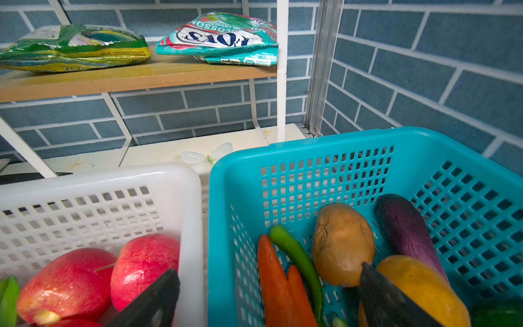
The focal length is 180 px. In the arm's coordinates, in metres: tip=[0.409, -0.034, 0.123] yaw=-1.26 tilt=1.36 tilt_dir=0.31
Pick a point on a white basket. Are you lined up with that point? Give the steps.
White basket: pixel (64, 214)
Spot straight below the gripper: (265, 318)
Offset right in the picture: about -0.180 m
Offset up in the picture: about 0.067 m
Picture right, in the arm's axes = (cos(yaw), sin(yaw)) = (cos(-1.26), sin(-1.26)) = (0.306, -0.952)
Picture up, in the arm's axes = (-sin(yaw), cos(yaw)) = (0.952, 0.306)
Move = offset right * picture right + offset up * picture up = -0.180 * (0.306, -0.952) + 0.067 * (0.952, 0.306) = (0.009, 0.192) m
Goal = tip + move = (0.409, -0.034) + (0.009, 0.192) = (0.418, 0.158) m
Length of the move = sqrt(0.009^2 + 0.192^2) = 0.192 m
Lined up (within 0.02 m)? 0.192 >= 0.02, so no
